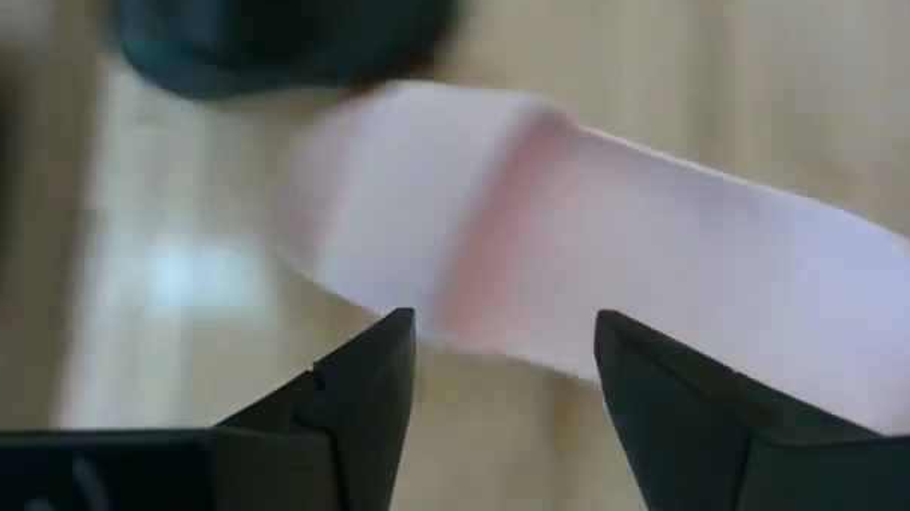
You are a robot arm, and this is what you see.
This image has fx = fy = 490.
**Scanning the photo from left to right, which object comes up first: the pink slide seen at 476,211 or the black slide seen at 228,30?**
the black slide

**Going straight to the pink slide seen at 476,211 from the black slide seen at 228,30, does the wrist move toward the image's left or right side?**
right

